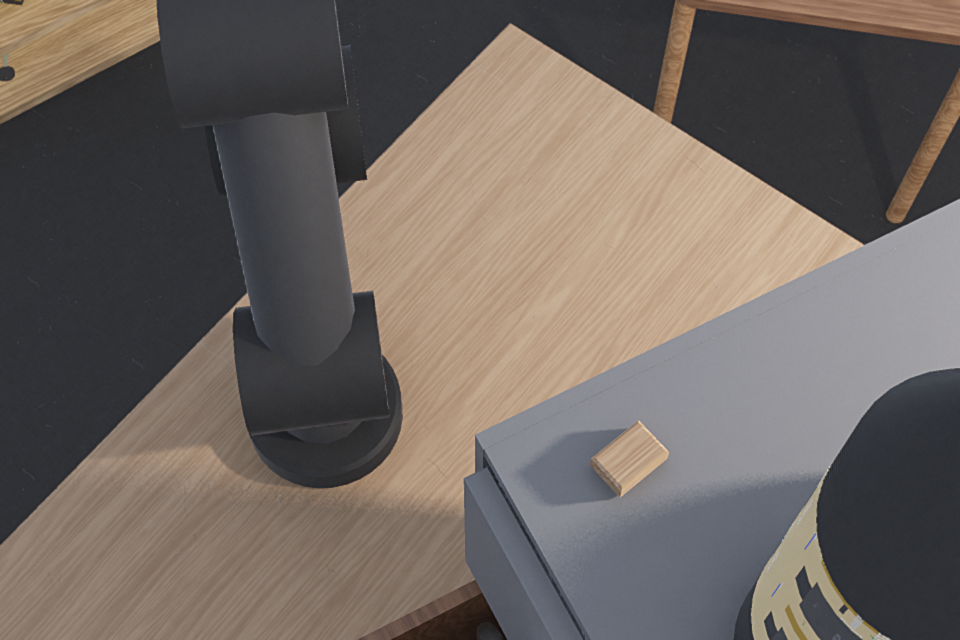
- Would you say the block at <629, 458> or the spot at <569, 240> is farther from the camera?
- Between the spot at <569, 240> and the block at <629, 458>, the one that lies farther from the camera is the spot at <569, 240>.
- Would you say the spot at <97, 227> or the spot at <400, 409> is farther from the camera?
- Between the spot at <400, 409> and the spot at <97, 227>, the one that lies farther from the camera is the spot at <97, 227>.
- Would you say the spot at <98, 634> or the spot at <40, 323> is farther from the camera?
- Between the spot at <40, 323> and the spot at <98, 634>, the one that lies farther from the camera is the spot at <40, 323>.
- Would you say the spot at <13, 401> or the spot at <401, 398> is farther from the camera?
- Between the spot at <401, 398> and the spot at <13, 401>, the one that lies farther from the camera is the spot at <13, 401>.
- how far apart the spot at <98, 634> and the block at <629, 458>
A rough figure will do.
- Measured point to point, the spot at <98, 634> and the block at <629, 458> are 0.7 m apart.
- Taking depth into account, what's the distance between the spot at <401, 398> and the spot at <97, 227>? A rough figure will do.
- The spot at <401, 398> and the spot at <97, 227> sit about 1.1 m from each other.
